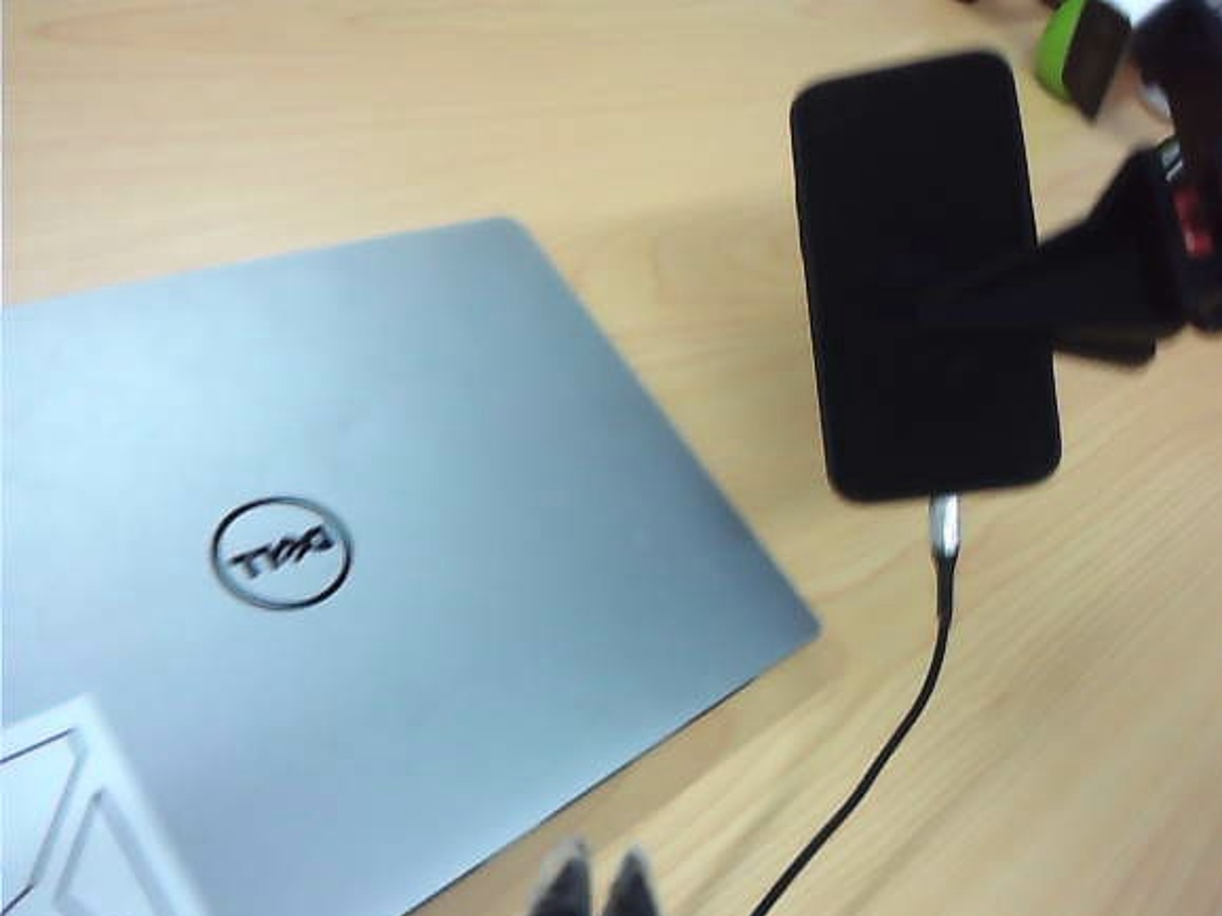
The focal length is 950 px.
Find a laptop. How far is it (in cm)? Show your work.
Position in the image: (376, 564)
Opposite edges: (148, 284), (520, 835)
Size in pixels = sqrt((520 - 148)^2 + (835 - 284)^2) = 665 px
Actual size: about 22.4 cm
Depth = focal length * actual size / size in pixels = 950 * 22.4 / 665 = 32.0 cm
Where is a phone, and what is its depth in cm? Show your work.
Position in the image: (908, 153)
Opposite edges: (900, 69), (948, 493)
Size in pixels = sqrt((948 - 900)^2 + (493 - 69)^2) = 427 px
Actual size: about 15.2 cm
Depth = focal length * actual size / size in pixels = 950 * 15.2 / 427 = 33.8 cm
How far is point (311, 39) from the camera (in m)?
0.46
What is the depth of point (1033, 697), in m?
0.43
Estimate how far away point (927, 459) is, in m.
0.33
